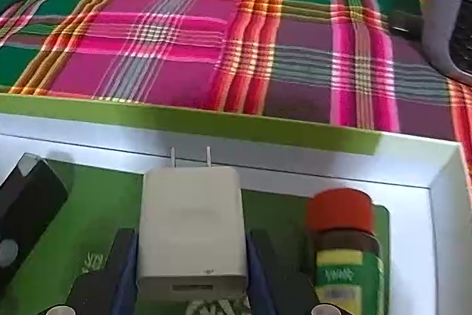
To narrow the gap between the white plug charger and the red cap @ (340, 210) by nudging only the red cap @ (340, 210), which side of the red cap @ (340, 210) do you touch, right or left, in the camera's view?

right

From the camera, which is not to the right of the other, the red cap @ (340, 210) or the white plug charger?

the white plug charger

If a printed copy of the photo were rotated by 180 degrees twice, where would the shallow green-rimmed box @ (446, 199) be, right or left?

right

If the shallow green-rimmed box @ (446, 199) gets towed away from the middle of the image, which side goes last, right or left?

left

